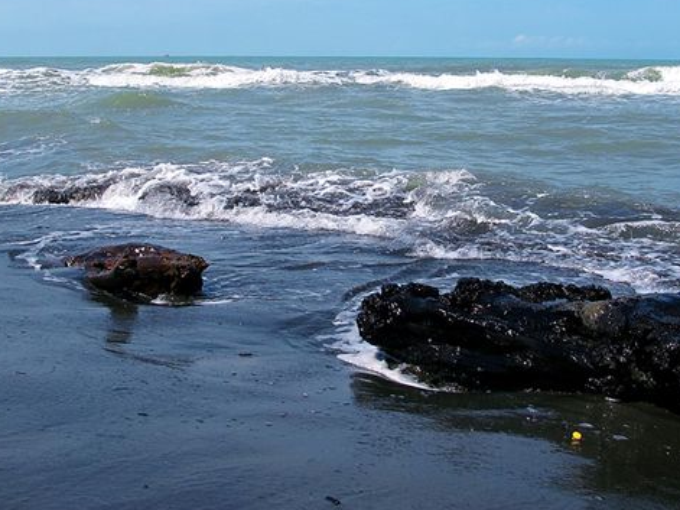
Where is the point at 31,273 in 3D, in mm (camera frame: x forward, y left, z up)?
(8141, 2613, -155)

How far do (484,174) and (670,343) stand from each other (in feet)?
28.8

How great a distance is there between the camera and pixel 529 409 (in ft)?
16.7

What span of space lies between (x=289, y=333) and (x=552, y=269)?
10.2 ft

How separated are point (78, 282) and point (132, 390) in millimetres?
2933

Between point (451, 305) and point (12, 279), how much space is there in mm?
3950

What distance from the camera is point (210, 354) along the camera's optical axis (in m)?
5.90

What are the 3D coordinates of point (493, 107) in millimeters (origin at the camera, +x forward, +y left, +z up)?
(25325, -4099, 3945)

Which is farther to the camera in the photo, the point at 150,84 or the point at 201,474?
the point at 150,84

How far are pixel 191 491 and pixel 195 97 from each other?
2659cm

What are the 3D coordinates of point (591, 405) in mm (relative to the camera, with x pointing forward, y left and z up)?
(5168, -1356, -808)

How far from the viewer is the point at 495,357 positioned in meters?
5.52

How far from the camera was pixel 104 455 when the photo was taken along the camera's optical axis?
4.09 meters

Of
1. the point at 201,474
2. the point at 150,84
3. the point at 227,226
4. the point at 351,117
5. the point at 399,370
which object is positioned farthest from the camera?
the point at 150,84

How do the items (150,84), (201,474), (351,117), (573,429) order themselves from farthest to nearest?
(150,84)
(351,117)
(573,429)
(201,474)

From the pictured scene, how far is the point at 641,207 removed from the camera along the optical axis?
11.4m

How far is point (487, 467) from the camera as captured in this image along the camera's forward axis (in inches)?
168

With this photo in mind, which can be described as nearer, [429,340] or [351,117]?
[429,340]

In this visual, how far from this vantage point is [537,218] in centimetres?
1091

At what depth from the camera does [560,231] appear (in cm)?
1029

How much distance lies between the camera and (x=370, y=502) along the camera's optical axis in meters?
3.80

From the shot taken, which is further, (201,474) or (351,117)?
(351,117)

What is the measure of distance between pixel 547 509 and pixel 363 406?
142 cm
